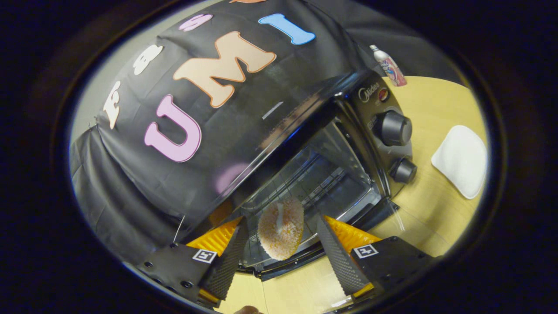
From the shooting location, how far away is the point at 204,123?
0.508m

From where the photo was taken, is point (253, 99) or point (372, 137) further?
point (253, 99)

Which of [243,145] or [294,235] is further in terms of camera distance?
[243,145]

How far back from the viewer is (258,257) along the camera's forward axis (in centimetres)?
19.8

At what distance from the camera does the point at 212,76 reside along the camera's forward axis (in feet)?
1.383

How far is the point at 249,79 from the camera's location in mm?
465

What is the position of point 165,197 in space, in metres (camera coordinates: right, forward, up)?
(-0.689, 0.613, -0.238)

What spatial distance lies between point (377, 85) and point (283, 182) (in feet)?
1.006

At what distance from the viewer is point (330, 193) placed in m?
0.234

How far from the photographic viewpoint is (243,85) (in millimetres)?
474

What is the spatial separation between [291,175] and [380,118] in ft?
0.894

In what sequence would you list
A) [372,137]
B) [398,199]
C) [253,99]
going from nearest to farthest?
[372,137]
[398,199]
[253,99]

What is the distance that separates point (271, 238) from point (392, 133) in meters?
0.155

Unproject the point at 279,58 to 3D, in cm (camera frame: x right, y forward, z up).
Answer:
(-1.0, 44.2, 50.3)

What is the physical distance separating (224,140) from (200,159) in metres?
0.156

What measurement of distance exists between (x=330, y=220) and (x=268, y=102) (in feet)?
1.781

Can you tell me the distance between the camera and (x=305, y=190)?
0.280 metres

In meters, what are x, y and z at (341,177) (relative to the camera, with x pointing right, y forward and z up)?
(0.108, 0.240, -0.030)

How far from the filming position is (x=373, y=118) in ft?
0.281

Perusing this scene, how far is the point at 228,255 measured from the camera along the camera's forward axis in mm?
72

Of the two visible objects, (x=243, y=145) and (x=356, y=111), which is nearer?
(x=356, y=111)

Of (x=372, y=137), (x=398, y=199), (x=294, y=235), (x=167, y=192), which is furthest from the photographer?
(x=167, y=192)

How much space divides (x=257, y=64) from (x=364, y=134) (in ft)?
1.895
